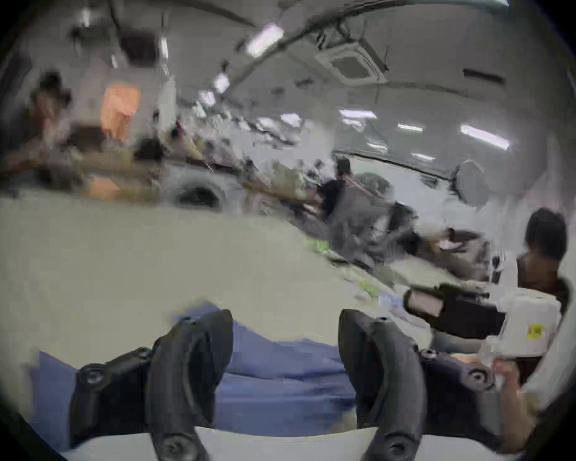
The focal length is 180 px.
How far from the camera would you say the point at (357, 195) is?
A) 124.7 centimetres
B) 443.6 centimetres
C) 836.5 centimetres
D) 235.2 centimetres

A

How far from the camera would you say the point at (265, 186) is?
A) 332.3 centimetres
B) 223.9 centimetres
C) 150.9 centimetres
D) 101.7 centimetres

C

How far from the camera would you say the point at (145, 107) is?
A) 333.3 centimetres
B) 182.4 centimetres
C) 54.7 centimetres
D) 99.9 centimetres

A

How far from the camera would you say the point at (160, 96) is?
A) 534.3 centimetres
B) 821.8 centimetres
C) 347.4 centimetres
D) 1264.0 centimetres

C

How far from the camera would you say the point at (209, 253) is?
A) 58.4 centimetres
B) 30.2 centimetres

A

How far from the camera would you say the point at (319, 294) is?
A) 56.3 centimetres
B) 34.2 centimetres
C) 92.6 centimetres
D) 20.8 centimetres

A

